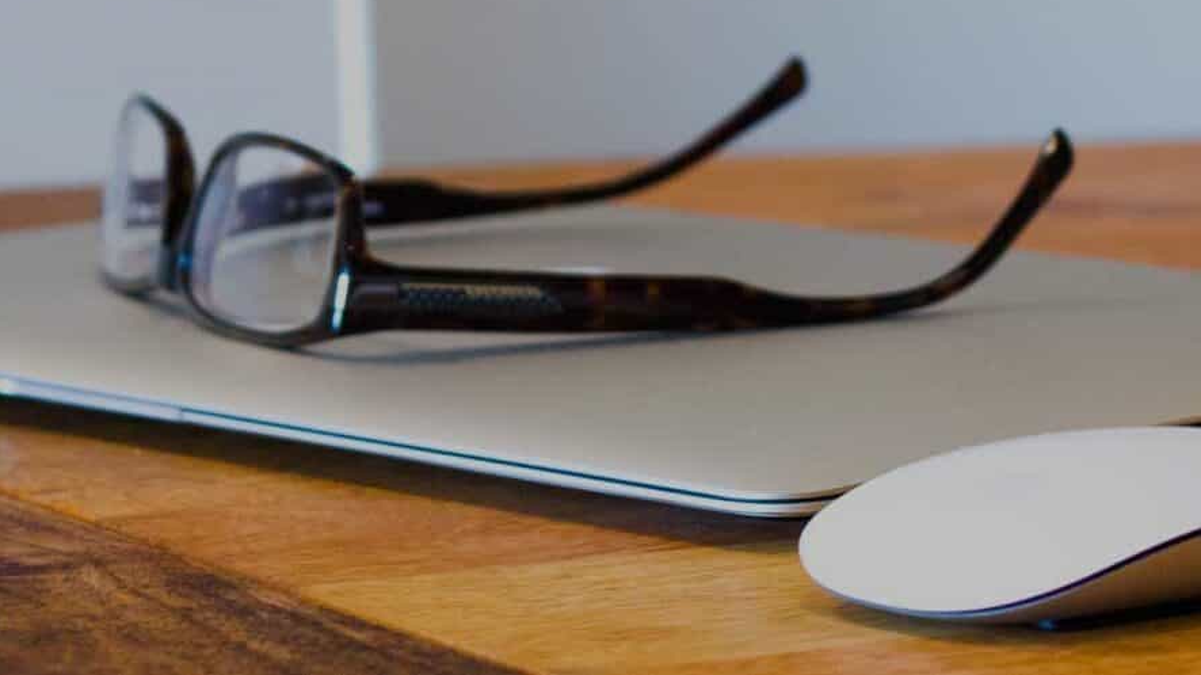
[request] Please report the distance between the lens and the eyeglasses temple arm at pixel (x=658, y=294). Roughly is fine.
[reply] Roughly 534 millimeters.
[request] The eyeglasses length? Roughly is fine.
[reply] Roughly 165 millimeters.
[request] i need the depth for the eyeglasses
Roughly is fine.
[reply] Roughly 533 millimeters.
